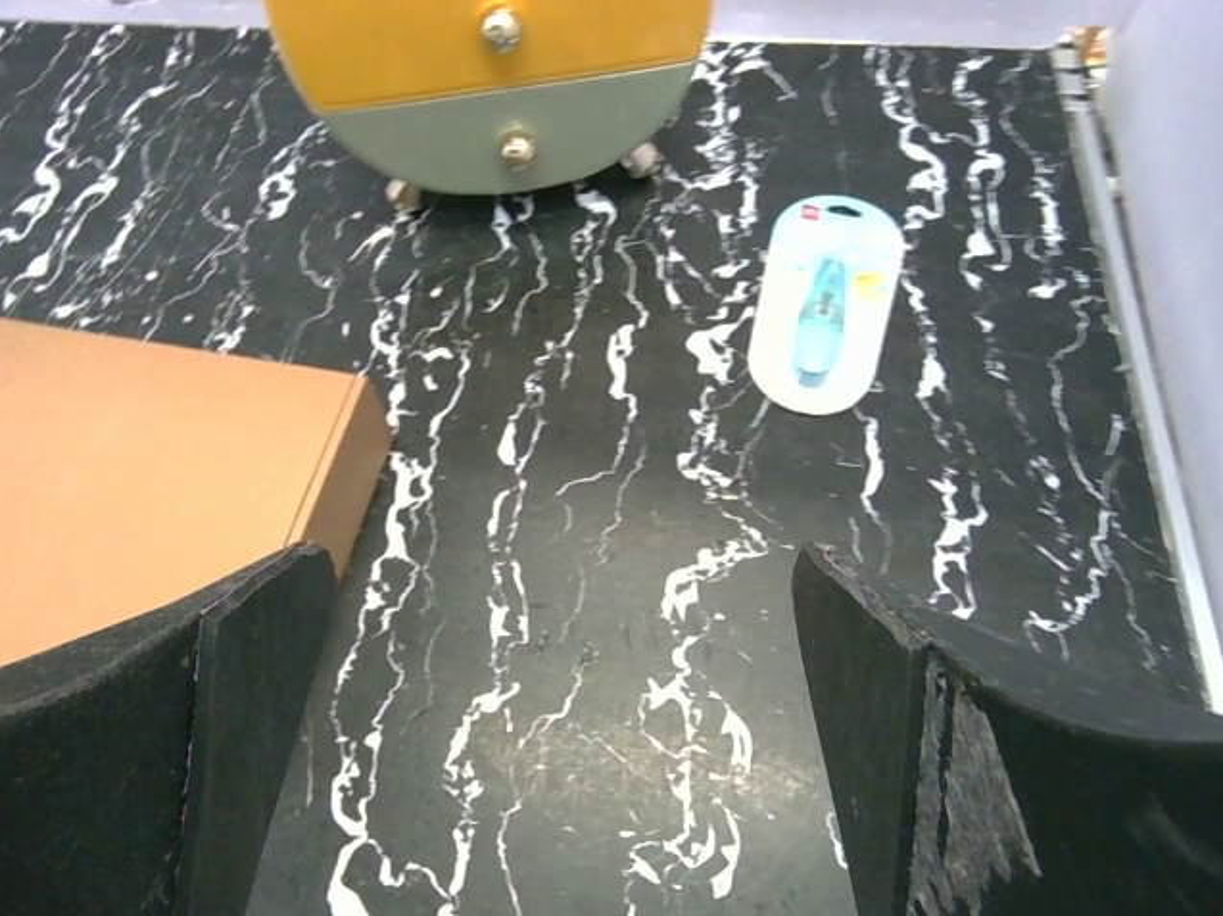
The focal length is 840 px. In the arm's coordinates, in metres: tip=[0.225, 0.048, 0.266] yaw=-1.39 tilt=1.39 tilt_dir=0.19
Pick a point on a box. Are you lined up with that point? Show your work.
Box: at (52, 473)
Where the gripper would land if lowered vertically: (616, 784)
Offset right in the image ≈ -0.263 m
Offset up in the image ≈ 0.134 m
Image right, in the arm's axes = (cos(yaw), sin(yaw)) = (cos(-1.39), sin(-1.39)) = (0.180, -0.984)
Image up, in the arm's axes = (-sin(yaw), cos(yaw)) = (0.984, 0.180)
Move = offset right · image right + offset up · image up = -0.263 · (0.180, -0.984) + 0.134 · (0.984, 0.180) = (0.085, 0.283) m
Goal = tip + move = (0.225, 0.048) + (0.085, 0.283) = (0.310, 0.331) m
Distance to move = √(0.085² + 0.283²) = 0.295 m
Lined up (within 0.02 m)? 0.295 ≥ 0.02, so no
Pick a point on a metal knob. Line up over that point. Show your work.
Metal knob: at (500, 41)
Where the gripper would land if lowered vertically: (616, 784)
Offset right in the image ≈ -0.047 m
Offset up in the image ≈ 0.338 m
Image right, in the arm's axes = (cos(yaw), sin(yaw)) = (cos(-1.39), sin(-1.39)) = (0.180, -0.984)
Image up, in the arm's axes = (-sin(yaw), cos(yaw)) = (0.984, 0.180)
Move = offset right · image right + offset up · image up = -0.047 · (0.180, -0.984) + 0.338 · (0.984, 0.180) = (0.324, 0.107) m
Goal = tip + move = (0.225, 0.048) + (0.324, 0.107) = (0.549, 0.155) m
Distance to move = √(0.324² + 0.107²) = 0.341 m
Already lined up (within 0.02 m)? 0.341 ≥ 0.02, so no
